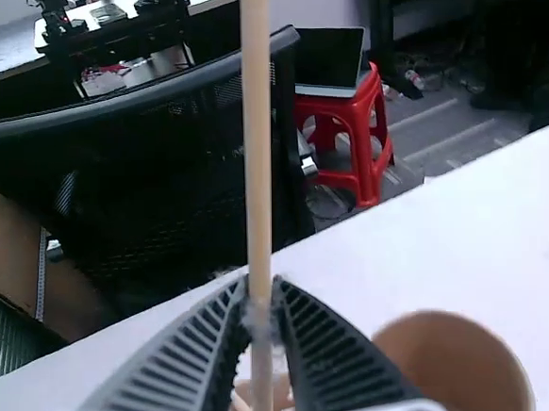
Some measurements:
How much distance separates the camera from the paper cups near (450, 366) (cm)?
23.0 centimeters.
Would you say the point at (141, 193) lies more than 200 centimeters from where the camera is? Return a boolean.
false
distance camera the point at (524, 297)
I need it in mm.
I'd say 403 millimeters.
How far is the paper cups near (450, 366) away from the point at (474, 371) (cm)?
They're about 1.4 centimeters apart.
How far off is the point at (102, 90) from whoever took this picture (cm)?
110.8 centimeters from the camera.
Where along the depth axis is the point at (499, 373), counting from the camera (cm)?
Maybe 20.3 centimeters.
